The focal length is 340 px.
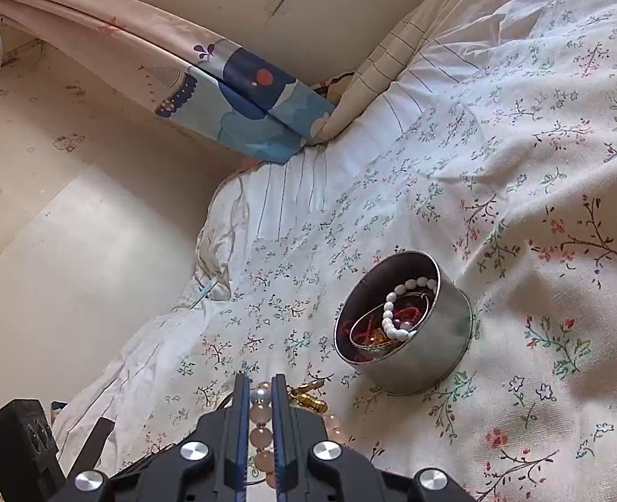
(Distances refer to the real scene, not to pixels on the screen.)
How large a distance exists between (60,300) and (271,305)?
673mm

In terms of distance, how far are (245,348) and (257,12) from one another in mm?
1067

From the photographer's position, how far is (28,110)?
3.123ft

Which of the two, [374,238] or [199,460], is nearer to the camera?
[199,460]

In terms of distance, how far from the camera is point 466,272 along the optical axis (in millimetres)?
240

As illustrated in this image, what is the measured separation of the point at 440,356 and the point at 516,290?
0.066m

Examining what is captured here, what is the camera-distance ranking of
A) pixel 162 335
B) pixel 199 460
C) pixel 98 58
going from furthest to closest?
pixel 98 58
pixel 162 335
pixel 199 460

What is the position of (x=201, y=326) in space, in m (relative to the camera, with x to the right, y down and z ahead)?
(-0.216, 0.150, 0.650)

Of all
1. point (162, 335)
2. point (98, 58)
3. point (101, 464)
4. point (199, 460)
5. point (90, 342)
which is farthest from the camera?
point (98, 58)

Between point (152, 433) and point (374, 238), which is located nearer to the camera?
point (374, 238)

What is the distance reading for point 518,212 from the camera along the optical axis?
0.619 ft

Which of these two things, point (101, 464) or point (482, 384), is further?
point (101, 464)

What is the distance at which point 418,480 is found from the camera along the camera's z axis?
2.47 inches

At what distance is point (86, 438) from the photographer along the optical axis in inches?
18.11

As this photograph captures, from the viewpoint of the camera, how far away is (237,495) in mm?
60

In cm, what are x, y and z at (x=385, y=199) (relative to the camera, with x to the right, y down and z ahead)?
(10.3, -7.0, 44.0)

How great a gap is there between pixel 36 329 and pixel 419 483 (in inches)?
38.77

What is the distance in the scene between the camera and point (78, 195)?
94.2cm

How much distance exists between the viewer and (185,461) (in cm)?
6.4

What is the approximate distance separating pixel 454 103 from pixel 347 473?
1.566 feet

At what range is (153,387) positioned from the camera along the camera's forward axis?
1.640 ft

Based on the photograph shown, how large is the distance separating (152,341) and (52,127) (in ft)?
3.320

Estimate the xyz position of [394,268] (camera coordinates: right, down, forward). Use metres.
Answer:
(0.071, 0.013, 0.274)
